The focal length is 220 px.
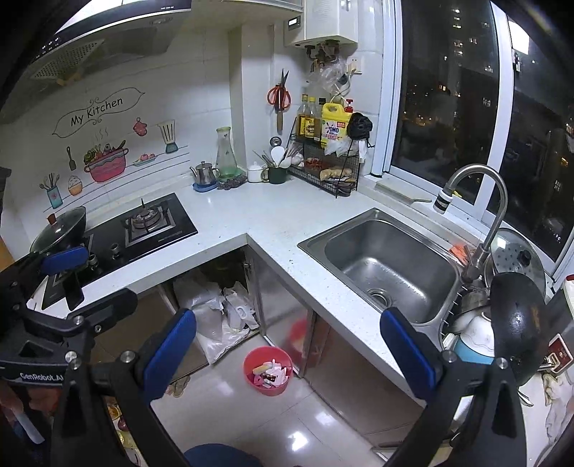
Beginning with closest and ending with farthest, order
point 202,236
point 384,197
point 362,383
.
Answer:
point 362,383
point 202,236
point 384,197

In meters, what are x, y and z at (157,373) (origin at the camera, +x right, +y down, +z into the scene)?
(-0.051, 0.050, 0.062)

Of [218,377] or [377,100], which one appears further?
[218,377]

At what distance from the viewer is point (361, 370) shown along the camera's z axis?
47.8cm

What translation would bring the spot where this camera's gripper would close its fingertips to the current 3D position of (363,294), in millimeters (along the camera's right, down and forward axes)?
(173, 76, 355)

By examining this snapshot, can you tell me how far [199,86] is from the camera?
736 mm

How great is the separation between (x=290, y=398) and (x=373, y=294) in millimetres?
686

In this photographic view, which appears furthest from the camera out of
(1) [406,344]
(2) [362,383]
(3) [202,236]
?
(3) [202,236]

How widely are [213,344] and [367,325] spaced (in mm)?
849

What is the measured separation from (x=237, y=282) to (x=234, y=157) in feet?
1.982

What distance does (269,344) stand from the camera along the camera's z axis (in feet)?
3.613

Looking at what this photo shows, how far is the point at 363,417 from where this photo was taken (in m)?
0.599

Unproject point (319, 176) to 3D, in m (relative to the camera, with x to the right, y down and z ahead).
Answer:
(0.130, -0.308, 0.922)

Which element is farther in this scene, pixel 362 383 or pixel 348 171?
pixel 348 171

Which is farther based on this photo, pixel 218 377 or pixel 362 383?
pixel 218 377

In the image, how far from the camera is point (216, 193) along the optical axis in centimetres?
89.7

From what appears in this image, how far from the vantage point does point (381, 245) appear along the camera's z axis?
0.797 metres

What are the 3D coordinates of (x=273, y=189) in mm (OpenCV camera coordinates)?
(-70, -243, 918)

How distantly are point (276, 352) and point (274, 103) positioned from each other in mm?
1155

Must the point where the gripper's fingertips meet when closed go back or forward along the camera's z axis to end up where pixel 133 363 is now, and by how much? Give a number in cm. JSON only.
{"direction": "back", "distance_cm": 7.2}

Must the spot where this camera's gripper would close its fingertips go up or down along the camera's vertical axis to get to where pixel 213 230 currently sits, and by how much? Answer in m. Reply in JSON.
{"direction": "up", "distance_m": 0.089}

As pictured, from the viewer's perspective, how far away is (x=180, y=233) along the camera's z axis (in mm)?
662

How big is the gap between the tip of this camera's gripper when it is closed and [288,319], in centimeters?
64.1

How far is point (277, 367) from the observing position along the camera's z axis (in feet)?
3.119

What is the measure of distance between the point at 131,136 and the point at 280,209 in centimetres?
75.2

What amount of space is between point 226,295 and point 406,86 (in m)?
1.205

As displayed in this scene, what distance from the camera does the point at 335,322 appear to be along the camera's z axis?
17.67 inches
